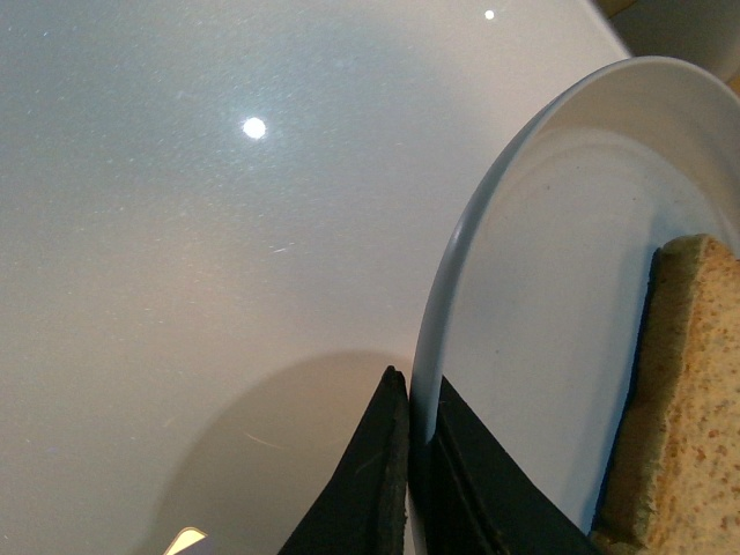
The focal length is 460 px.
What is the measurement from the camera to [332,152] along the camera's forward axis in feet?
0.97

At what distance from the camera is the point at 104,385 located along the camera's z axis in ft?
0.74

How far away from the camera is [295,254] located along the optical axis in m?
0.28

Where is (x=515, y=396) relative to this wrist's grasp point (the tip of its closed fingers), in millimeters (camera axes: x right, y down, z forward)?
(31, 9, 25)

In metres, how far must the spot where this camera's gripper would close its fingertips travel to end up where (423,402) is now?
0.02

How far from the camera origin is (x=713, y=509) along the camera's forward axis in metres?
0.14

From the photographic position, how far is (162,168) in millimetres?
251

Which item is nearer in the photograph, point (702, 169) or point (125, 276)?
point (702, 169)

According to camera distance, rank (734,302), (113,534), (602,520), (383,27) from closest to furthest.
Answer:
(602,520)
(734,302)
(113,534)
(383,27)

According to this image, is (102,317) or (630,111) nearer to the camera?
(630,111)

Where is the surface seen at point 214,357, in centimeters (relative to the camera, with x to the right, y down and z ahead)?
(-8.4, 4.0, 24.9)

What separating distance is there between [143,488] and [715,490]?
23.9cm

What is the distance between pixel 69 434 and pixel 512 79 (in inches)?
15.54

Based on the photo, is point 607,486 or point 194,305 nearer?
point 607,486

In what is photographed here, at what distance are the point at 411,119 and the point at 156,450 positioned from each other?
262mm

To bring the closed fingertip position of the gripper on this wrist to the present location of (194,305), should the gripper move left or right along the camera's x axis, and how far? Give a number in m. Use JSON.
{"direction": "left", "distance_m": 0.103}

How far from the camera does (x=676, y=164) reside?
0.539 feet

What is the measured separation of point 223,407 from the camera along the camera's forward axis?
248 millimetres

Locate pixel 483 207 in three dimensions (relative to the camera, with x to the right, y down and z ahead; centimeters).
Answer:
(2.3, -1.5, 9.2)

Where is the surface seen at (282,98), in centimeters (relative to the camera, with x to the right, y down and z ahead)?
(-5.4, -11.6, 28.7)

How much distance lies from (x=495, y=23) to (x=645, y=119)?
0.29 metres

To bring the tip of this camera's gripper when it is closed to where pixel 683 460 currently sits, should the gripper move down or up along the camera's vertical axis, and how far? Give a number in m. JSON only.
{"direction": "down", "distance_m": 0.031}

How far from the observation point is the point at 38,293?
22.1 cm

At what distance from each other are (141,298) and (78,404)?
58 mm

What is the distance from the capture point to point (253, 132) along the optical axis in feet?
0.91

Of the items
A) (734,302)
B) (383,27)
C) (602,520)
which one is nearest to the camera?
(602,520)

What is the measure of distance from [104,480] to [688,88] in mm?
286
